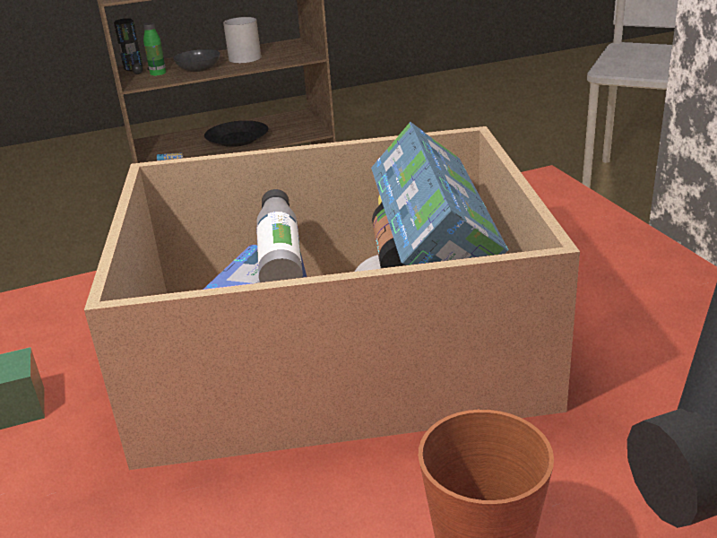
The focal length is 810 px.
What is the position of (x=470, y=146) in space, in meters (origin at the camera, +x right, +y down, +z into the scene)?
(0.128, -0.139, 0.919)

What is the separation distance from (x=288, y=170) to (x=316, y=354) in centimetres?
29.3

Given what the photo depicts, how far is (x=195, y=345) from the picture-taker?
2.171ft

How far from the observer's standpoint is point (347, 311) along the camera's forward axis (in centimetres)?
66.3

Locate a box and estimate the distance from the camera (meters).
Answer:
(433, 203), 0.712 meters

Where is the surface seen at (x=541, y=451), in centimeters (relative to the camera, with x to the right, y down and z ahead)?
(12.7, 12.7, 56.1)

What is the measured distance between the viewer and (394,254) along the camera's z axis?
0.804 meters

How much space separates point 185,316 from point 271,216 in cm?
20.6

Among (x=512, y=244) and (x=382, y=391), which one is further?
(x=512, y=244)

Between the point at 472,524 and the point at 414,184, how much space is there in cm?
33.9

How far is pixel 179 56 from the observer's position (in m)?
2.234

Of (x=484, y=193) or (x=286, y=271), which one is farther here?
(x=484, y=193)

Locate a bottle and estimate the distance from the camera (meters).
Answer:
(278, 239), 0.790 meters

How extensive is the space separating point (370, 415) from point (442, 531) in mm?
179

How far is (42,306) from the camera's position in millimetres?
971

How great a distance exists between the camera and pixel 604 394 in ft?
2.508

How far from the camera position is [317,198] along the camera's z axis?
36.53 inches

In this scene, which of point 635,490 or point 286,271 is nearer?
point 635,490

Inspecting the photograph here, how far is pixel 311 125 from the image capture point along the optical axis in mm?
2422
